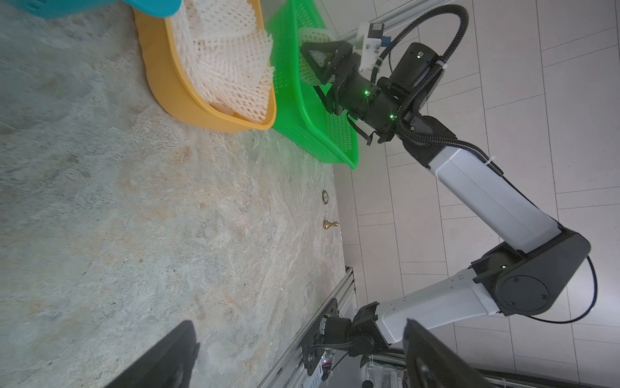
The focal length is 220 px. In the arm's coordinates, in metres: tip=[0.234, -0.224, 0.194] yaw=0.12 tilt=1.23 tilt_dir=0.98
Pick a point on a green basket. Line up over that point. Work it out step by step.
Green basket: pixel (306, 113)
Spot straight below the gripper: (108, 306)
Error right in the image ~ 0.159 m
Error up in the image ~ 0.253 m
Image right, in the arm's axes = (cos(yaw), sin(yaw)) = (cos(0.12), sin(0.12)) = (0.993, 0.120)
Image up, in the arm's axes = (-sin(yaw), cos(yaw)) = (-0.120, 0.993)
Move = error right * image right + error up * image up = 0.159 * (0.993, 0.120) + 0.253 * (-0.120, 0.993) = (0.128, 0.270) m
Target = tip + move = (0.234, -0.224) + (0.128, 0.270) = (0.362, 0.046) m
Distance to move = sqrt(0.128**2 + 0.270**2) = 0.299 m
Lined up before moving (within 0.02 m)? 0.299 >= 0.02, so no
